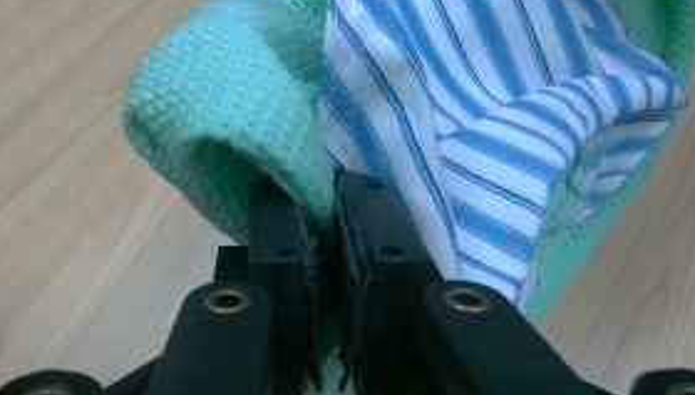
Query: What is the depth separation between the spot at (311, 55) and the spot at (26, 361), the farther of the two?
1: 73 mm
2: 160 mm
3: 50 mm
4: 108 mm
Result: 4
Query: Depth to the striped cloth at (485, 88), please.
1: 132 mm
2: 68 mm
3: 499 mm
4: 256 mm
Result: 1
Query: Along the viewing direction, how far away is the spot at (693, 324)?
1: 413 mm
2: 239 mm
3: 138 mm
4: 714 mm
Result: 2
Query: Find out if the spot at (40, 28) is farther than 100 mm from the camera
1: Yes
2: No
Result: 1
Query: I need to know if the spot at (234, 358) is closer than 30 mm to the camera.
1: No
2: Yes
Result: 1
Query: how far away is the spot at (562, 344) from the camera in this shot
1: 231 mm
2: 495 mm
Result: 1
Query: How far is the spot at (522, 247) from me, looking through this camera?
1: 211 mm
2: 110 mm
3: 404 mm
Result: 2
